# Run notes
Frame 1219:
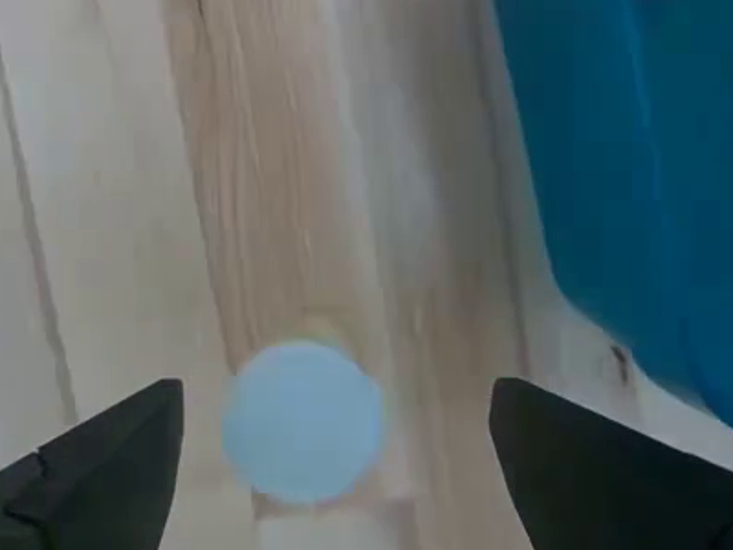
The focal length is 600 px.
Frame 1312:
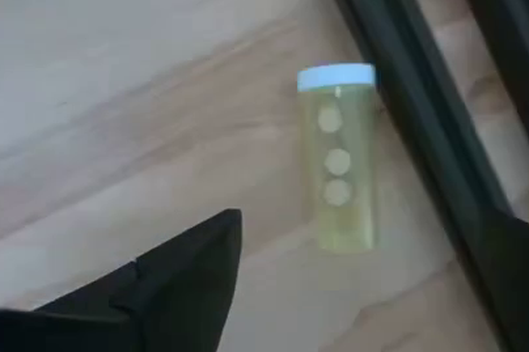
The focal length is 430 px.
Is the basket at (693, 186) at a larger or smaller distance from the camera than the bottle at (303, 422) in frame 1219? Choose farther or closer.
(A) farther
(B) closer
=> (A) farther
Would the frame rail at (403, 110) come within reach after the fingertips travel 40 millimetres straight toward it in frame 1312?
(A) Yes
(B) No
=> (B) No
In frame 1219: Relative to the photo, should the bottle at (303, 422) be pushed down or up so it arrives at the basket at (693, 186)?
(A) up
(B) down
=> (A) up
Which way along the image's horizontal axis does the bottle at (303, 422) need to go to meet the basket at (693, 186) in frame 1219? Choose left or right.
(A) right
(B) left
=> (A) right
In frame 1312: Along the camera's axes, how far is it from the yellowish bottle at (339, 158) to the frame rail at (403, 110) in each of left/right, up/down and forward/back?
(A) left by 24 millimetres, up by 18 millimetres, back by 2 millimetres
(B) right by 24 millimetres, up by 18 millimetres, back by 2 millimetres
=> (B) right by 24 millimetres, up by 18 millimetres, back by 2 millimetres
